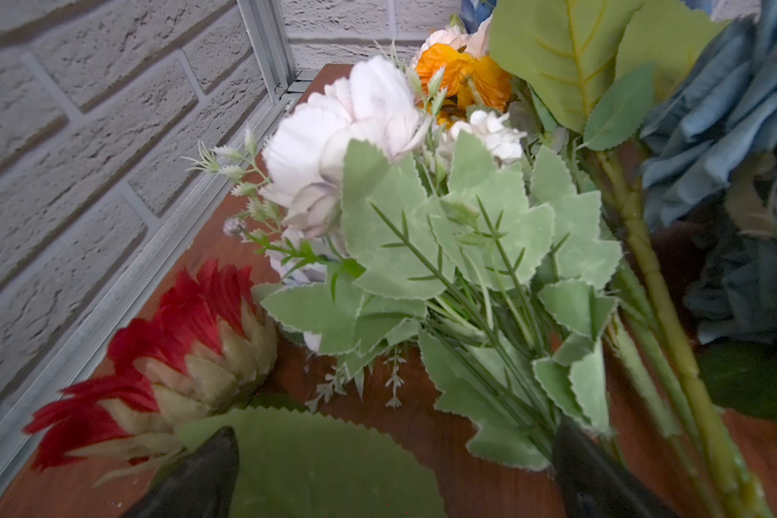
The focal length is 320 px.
[request] Tell me how far into the scene the red flower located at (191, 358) sits, measured from the camera. In m, please. No need to be exact.
[reply] 0.11 m.
[request] What tool-frame translation puts the tip on the green leaf located at (619, 115) in m? No need to be exact.
[reply] I'd say 0.12 m to the right, 0.07 m up and 0.11 m forward.
[request] how far sideways is the red flower from the tool tip
In m, please. No need to be exact.
[reply] 0.07 m to the left to line up with the red flower.
[request] wrist view, how much up or down to line the jaws with the red flower in m? No need to be exact.
[reply] 0.01 m up relative to the gripper axis.
